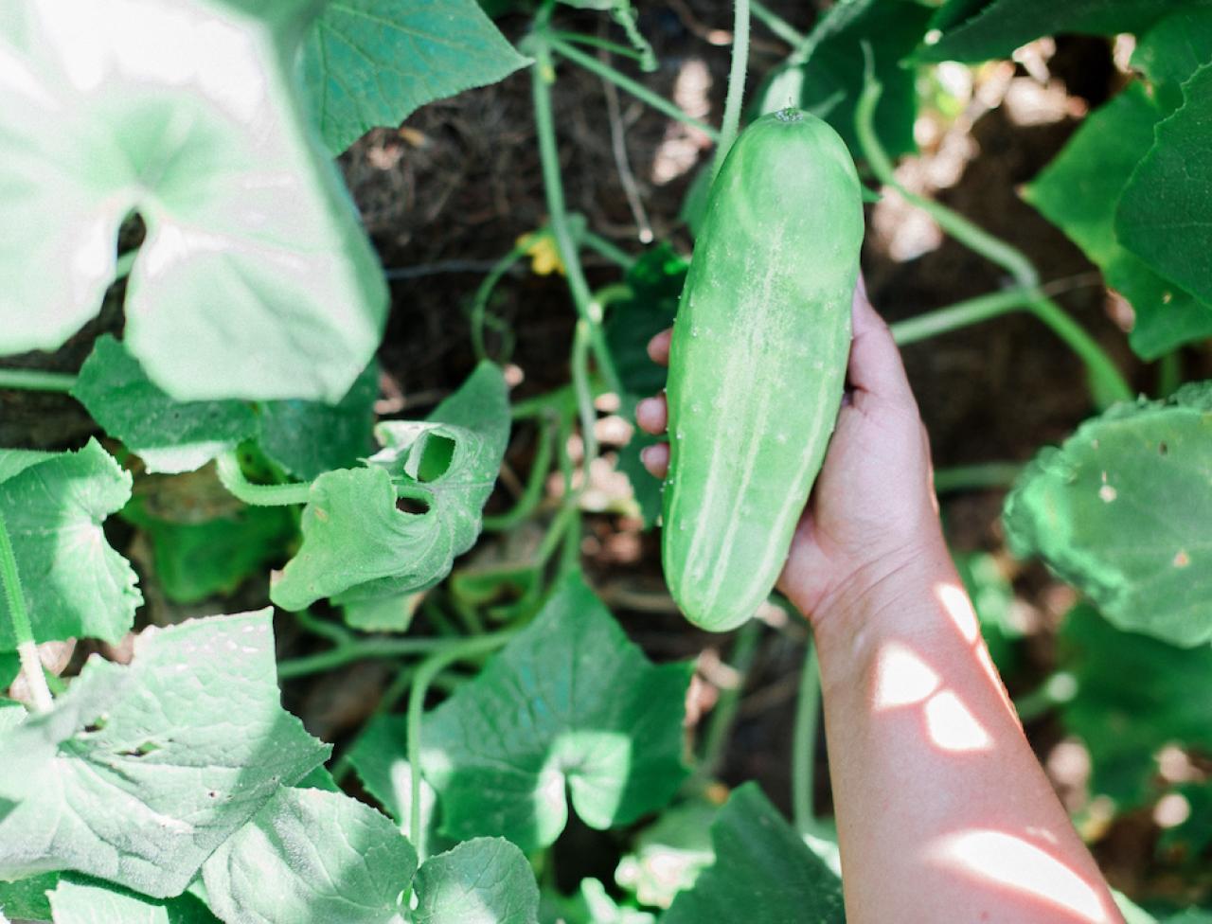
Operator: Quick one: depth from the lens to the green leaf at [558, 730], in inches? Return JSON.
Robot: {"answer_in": 28.1}
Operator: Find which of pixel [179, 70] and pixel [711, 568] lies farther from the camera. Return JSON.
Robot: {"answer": "pixel [711, 568]"}
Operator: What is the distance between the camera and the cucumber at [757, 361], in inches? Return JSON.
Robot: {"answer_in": 24.2}
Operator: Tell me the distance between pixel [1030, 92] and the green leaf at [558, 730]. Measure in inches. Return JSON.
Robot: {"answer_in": 17.9}
